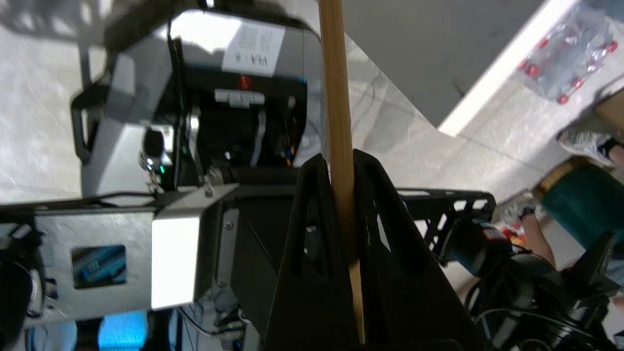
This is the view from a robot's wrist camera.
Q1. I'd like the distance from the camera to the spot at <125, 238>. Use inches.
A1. 16.4 inches, roughly.

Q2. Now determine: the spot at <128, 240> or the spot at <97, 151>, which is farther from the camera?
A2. It would be the spot at <97, 151>.

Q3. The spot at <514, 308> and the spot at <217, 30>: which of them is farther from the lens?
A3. The more distant is the spot at <217, 30>.

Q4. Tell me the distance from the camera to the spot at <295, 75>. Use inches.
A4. Maybe 29.6 inches.

